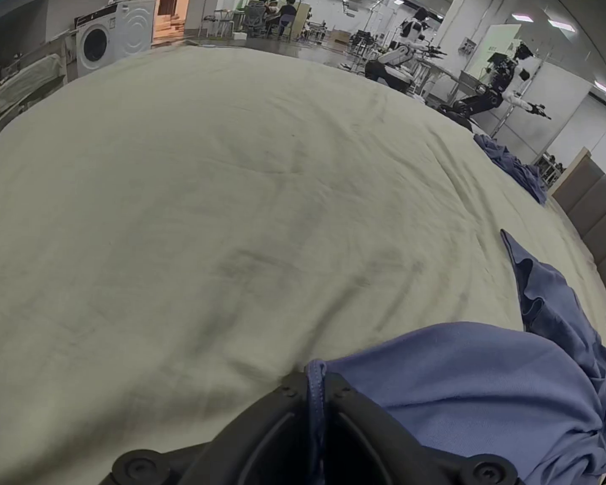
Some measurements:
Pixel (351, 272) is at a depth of 14.0 centimetres.
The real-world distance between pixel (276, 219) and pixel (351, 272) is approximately 5.5 centimetres.
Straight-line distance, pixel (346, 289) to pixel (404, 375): 6.0 centimetres.
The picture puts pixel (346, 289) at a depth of 13.3 centimetres.
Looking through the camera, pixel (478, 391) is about 10.3 centimetres away.
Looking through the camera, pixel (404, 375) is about 10.8 centimetres away.
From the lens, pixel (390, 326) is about 12.4 centimetres away.
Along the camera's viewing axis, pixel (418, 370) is 10.9 centimetres out.
